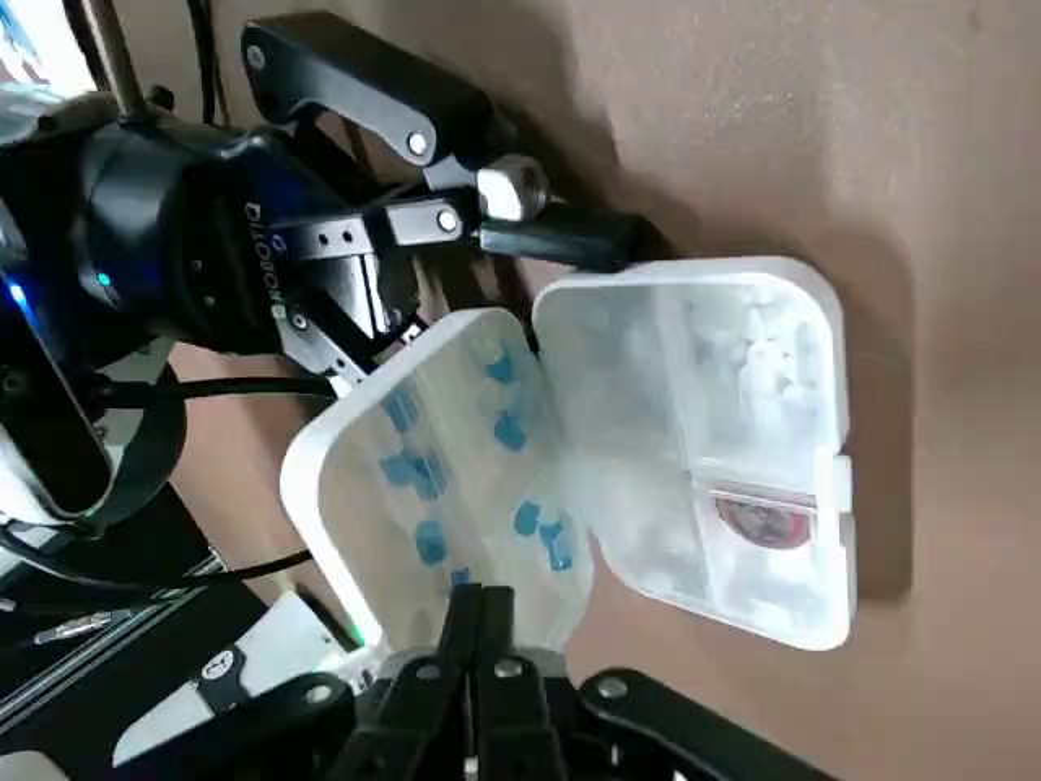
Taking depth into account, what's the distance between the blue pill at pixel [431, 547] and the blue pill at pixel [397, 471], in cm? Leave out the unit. 2.2
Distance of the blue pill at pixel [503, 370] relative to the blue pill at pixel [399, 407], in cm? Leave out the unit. 3.5
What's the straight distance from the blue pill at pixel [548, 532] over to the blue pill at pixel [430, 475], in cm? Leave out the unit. 4.9
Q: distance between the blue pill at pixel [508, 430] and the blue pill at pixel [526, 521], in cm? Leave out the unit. 2.7
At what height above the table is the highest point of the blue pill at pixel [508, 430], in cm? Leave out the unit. 4.0
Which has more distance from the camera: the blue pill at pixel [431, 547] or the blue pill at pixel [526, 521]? blue pill at pixel [526, 521]
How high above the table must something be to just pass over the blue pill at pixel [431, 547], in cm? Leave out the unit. 7.8
